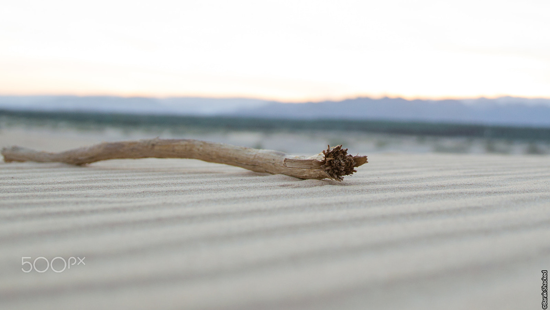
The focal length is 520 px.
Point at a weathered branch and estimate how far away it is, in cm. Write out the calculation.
Position in the image: (205, 152)
Opposite edges: (4, 149), (364, 163)
Apparent size = √((364 − 4)² + (163 − 149)²) = 360 px
True size ≈ 43.0 cm
Distance from the camera = focal length × true size ÷ apparent size = 520 × 43.0 ÷ 360 = 62.1 cm
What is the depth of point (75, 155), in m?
0.677
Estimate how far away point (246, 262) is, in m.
0.329
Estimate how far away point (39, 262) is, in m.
0.331
